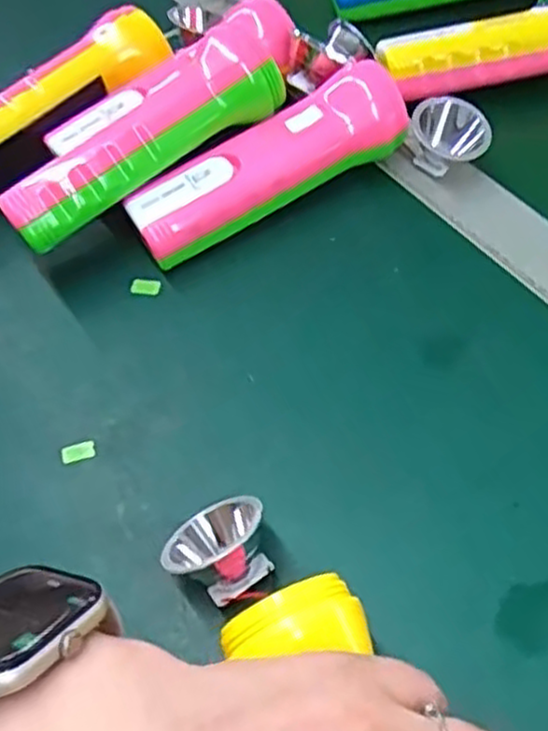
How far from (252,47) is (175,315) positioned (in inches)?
5.99

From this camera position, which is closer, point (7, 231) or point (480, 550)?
point (480, 550)

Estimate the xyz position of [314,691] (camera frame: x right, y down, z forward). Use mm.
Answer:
(12, 95, 215)

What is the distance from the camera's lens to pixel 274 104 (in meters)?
0.389

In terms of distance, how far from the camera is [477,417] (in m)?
0.338

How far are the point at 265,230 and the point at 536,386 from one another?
165mm

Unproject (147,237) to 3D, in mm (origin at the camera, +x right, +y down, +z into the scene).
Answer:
(-64, -64, 379)

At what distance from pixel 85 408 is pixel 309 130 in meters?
0.179

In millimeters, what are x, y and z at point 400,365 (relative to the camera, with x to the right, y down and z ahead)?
(61, 0, 356)

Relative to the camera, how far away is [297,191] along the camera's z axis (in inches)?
15.62

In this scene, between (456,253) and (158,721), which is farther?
(456,253)

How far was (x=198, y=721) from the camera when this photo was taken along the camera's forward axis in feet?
0.663

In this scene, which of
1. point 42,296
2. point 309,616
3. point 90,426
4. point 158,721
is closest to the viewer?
point 158,721

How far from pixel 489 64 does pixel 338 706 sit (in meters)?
0.355

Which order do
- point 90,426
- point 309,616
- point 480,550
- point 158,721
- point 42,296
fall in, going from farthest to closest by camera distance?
point 42,296
point 90,426
point 480,550
point 309,616
point 158,721

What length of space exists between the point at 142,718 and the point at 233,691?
26 mm

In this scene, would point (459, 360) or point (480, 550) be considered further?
point (459, 360)

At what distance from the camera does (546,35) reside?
421mm

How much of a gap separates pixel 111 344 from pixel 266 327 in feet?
0.260

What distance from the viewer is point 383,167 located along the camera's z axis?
0.410 meters

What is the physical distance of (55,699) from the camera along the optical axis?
0.659 ft

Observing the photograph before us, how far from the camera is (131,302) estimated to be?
395mm

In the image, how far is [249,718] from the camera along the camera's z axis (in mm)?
205
